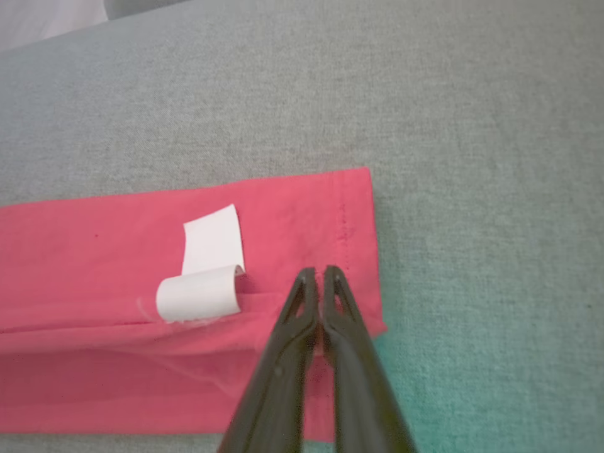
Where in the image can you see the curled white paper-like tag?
(209, 277)

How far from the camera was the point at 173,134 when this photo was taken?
0.622 ft

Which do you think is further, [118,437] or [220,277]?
[118,437]

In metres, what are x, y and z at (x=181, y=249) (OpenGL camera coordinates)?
(-0.057, -0.011, -0.148)

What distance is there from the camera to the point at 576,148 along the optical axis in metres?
0.138

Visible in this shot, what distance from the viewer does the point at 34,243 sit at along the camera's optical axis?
0.169 meters

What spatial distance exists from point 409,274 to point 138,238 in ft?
0.428

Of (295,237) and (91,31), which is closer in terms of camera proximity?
(295,237)

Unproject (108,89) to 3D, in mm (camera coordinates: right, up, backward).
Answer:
(-135, 95, -226)

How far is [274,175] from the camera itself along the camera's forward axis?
163 millimetres

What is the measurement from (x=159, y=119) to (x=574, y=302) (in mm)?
234

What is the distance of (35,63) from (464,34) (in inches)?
13.43

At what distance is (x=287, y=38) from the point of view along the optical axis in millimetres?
210

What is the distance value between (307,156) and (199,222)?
6.4 centimetres

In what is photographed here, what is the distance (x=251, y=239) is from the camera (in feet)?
0.467

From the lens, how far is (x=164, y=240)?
15.3cm

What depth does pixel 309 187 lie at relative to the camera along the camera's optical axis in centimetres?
14.5

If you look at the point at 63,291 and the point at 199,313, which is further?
the point at 63,291
